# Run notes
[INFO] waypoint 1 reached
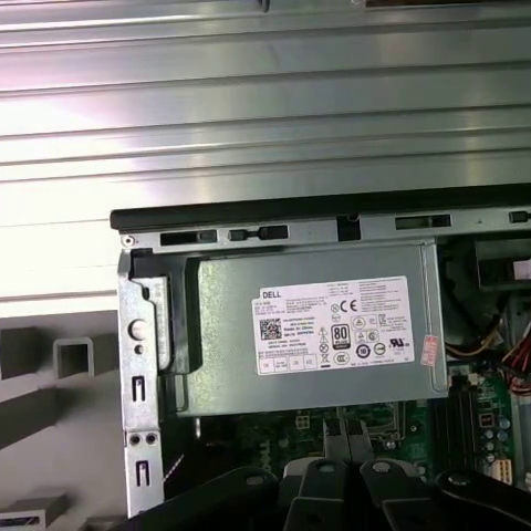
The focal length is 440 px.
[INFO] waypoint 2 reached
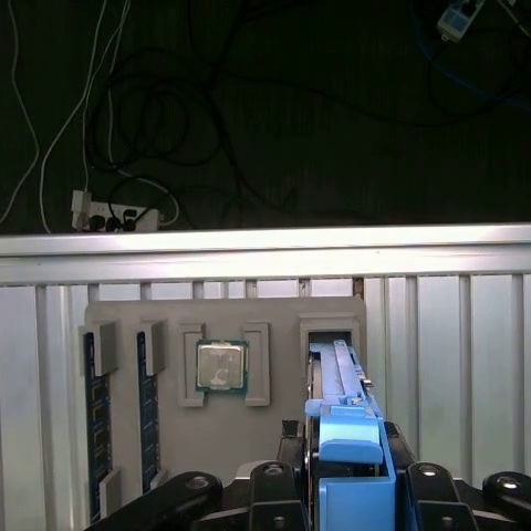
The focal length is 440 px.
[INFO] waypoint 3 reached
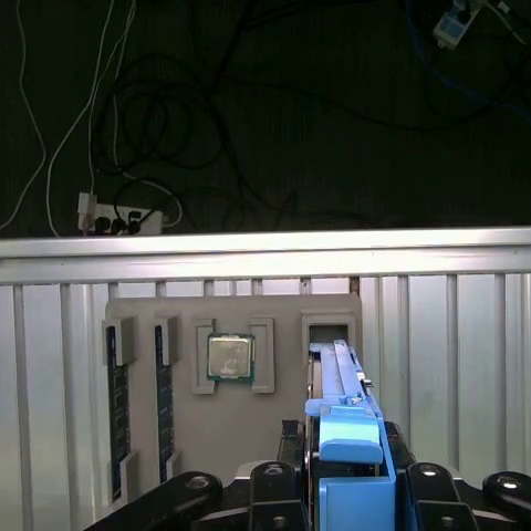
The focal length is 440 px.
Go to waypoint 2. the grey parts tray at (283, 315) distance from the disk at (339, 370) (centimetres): 12.4
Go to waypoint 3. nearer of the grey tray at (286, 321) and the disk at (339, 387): disk
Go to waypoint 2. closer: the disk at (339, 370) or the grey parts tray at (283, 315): disk
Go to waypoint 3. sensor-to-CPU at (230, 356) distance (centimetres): 33.8
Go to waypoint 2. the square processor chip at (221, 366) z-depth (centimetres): 30.8
